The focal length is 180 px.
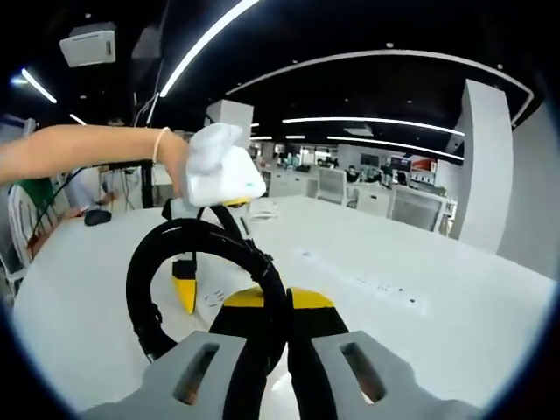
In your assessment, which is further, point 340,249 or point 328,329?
point 340,249

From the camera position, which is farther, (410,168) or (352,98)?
(410,168)

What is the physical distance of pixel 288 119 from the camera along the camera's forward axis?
4.84 metres

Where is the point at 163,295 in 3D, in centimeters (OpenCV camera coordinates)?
(-16.3, 12.1, 20.1)

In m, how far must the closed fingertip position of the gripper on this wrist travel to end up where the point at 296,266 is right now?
0.21

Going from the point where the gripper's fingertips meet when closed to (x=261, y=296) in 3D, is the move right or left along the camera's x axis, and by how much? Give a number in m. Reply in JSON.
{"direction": "left", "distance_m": 0.021}

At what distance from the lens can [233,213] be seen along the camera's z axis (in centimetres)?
22.7

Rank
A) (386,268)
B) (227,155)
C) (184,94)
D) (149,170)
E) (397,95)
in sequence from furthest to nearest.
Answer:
(184,94) → (397,95) → (149,170) → (386,268) → (227,155)

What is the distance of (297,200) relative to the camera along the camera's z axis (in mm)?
902

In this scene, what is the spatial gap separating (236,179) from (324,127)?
5421mm

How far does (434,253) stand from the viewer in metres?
0.41

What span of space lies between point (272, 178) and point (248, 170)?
2.90m

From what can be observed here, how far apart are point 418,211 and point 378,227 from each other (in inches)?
32.65

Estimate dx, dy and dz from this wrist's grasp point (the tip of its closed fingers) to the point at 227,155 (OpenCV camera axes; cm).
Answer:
(-5.6, -10.2, 2.2)

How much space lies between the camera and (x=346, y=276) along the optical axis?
0.31 meters

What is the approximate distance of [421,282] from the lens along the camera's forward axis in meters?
0.28

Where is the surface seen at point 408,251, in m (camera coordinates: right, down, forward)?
(0.363, 0.120, 0.420)

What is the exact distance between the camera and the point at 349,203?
2.31 meters

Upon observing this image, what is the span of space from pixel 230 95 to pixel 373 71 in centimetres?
345.7

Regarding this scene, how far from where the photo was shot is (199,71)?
2.69m

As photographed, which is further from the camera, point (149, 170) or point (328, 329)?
point (149, 170)

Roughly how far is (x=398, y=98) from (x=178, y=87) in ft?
16.02

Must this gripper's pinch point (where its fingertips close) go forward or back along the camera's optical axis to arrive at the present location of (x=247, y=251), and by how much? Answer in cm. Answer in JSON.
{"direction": "back", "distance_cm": 3.9}

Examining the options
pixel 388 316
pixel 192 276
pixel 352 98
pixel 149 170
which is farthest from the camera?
pixel 352 98

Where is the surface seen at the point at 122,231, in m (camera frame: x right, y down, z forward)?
(-0.397, 0.057, 0.341)

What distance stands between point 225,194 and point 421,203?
143.5 centimetres

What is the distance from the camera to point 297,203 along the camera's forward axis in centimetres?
85.0
